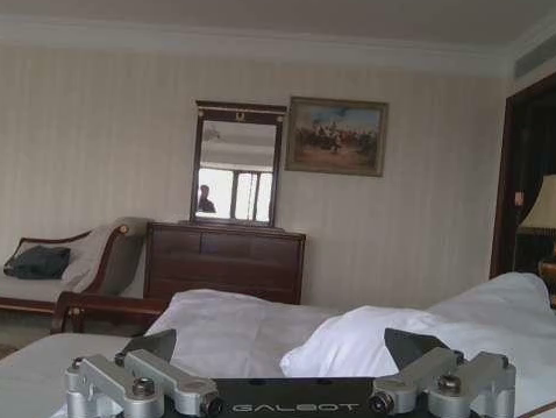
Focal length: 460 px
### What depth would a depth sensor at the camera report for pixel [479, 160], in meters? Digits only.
3.81

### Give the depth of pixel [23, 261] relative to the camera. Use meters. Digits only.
3.16

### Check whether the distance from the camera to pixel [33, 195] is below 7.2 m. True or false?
true

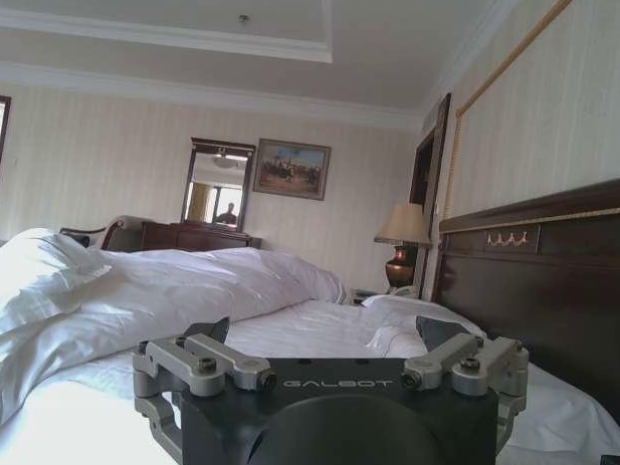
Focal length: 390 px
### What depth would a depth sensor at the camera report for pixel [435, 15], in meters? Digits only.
2.53

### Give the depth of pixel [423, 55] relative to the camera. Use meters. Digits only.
3.07

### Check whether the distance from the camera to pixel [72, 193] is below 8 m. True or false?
true

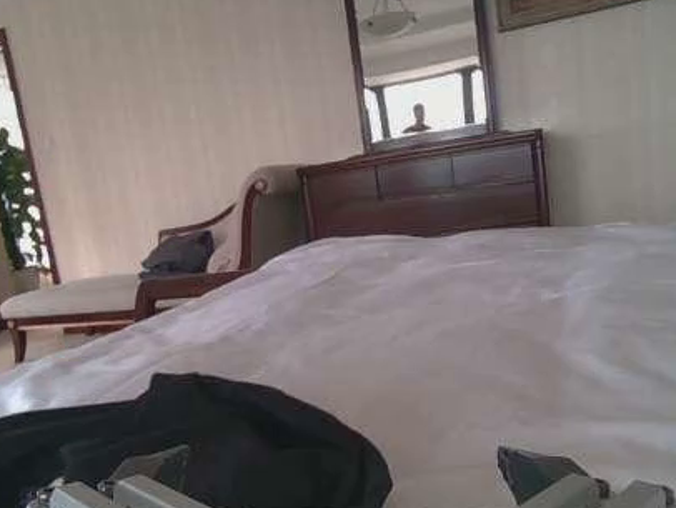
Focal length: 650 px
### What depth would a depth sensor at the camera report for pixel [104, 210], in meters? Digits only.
4.24

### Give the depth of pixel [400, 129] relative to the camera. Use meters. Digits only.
3.50

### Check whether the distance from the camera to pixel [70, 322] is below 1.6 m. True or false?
false

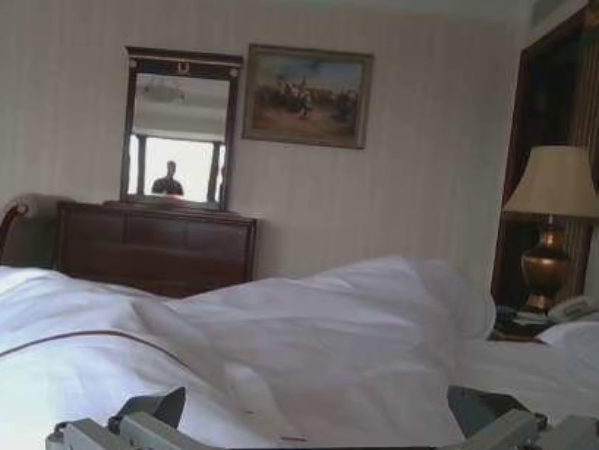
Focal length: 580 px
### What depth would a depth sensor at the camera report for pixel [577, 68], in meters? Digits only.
2.91

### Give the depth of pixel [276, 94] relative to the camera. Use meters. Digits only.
3.75

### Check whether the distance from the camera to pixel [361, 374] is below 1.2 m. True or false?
true

